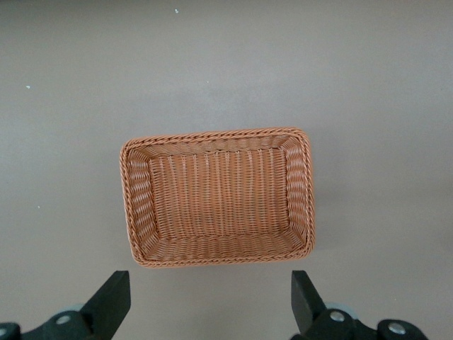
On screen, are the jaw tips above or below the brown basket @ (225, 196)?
below
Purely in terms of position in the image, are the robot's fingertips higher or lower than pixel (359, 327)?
higher
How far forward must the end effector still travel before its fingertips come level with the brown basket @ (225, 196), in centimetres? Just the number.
39
